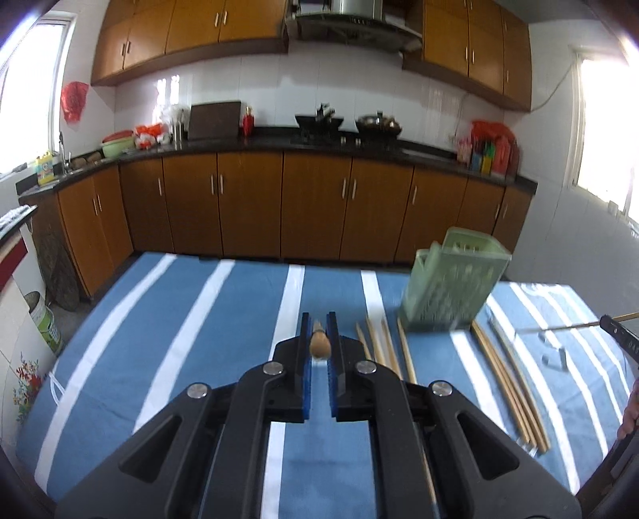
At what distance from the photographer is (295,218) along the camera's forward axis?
146.4 centimetres

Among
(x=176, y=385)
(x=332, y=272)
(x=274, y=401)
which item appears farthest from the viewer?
(x=332, y=272)

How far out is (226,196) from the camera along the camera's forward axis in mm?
1359

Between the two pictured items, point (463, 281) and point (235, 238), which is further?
point (235, 238)

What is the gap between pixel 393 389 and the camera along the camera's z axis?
0.061 meters

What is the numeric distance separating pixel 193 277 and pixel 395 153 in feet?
4.579

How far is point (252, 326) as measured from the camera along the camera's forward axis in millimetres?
324

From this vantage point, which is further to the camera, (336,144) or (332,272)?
(336,144)

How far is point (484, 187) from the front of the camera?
1.372 m

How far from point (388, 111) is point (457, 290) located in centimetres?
184.5

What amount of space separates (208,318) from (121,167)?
1616 millimetres

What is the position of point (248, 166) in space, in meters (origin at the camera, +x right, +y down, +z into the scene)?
(-0.399, -0.532, 1.278)

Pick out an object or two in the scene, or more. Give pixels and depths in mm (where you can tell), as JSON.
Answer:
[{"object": "green perforated utensil holder", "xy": [451, 286], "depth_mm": 292}, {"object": "bucket", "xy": [44, 319]}, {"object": "blue striped tablecloth", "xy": [199, 331], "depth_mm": 302}, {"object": "wooden chopstick", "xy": [319, 344]}]

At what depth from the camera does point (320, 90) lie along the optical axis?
5.029 feet

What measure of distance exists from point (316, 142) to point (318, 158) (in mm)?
183

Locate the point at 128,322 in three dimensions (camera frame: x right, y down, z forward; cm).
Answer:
(-28.9, 9.4, 28.1)

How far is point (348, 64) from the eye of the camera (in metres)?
1.423

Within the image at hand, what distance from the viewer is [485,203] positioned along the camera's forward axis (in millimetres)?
1434
